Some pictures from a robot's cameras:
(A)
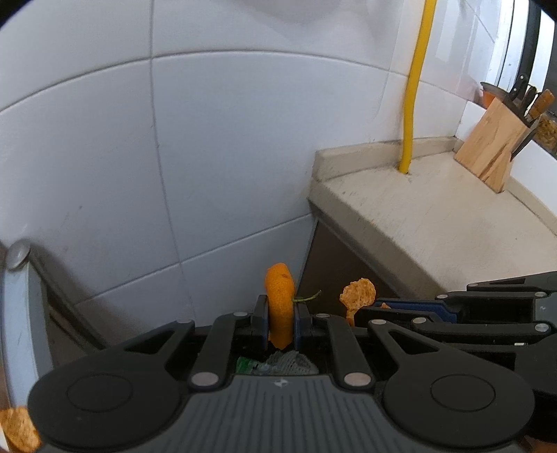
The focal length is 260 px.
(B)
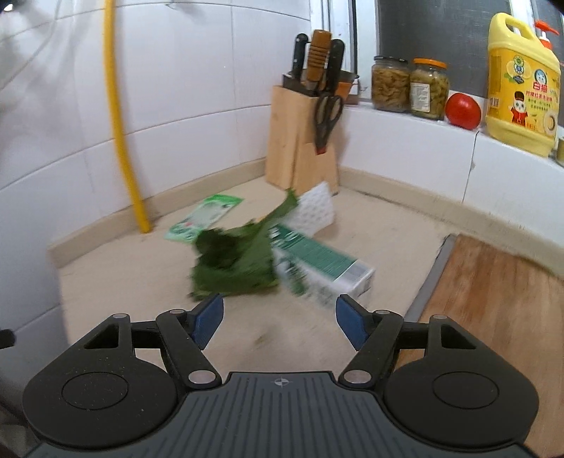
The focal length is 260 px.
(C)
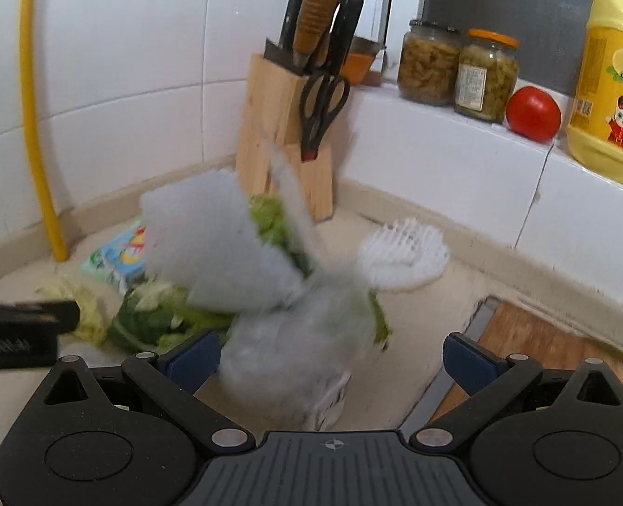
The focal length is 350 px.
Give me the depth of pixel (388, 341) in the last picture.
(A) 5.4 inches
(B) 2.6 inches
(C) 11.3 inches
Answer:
(C) 11.3 inches
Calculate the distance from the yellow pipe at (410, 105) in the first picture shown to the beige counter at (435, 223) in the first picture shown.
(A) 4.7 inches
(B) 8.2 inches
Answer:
(B) 8.2 inches
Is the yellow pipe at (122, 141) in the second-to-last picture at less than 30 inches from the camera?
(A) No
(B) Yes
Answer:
(B) Yes
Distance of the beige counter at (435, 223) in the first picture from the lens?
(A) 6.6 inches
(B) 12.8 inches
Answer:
(B) 12.8 inches
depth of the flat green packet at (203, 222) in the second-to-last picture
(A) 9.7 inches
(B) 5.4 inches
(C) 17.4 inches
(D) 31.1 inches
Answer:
(C) 17.4 inches
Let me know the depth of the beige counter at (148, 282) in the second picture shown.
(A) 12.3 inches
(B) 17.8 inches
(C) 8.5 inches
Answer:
(A) 12.3 inches
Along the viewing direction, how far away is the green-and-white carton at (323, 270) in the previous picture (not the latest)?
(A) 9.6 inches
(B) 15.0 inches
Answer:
(A) 9.6 inches
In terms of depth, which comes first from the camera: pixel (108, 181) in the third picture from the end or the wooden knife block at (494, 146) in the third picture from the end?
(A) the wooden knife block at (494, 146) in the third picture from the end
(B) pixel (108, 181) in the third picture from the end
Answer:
(B) pixel (108, 181) in the third picture from the end
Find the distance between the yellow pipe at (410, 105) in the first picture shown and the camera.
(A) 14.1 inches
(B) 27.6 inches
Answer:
(A) 14.1 inches
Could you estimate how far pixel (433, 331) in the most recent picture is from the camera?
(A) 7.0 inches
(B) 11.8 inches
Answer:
(B) 11.8 inches
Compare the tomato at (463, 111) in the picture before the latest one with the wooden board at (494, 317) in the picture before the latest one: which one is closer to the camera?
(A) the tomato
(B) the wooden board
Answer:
(B) the wooden board
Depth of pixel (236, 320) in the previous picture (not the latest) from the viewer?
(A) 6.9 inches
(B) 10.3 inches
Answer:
(B) 10.3 inches
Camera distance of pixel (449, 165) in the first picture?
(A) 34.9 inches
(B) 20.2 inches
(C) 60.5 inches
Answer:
(B) 20.2 inches
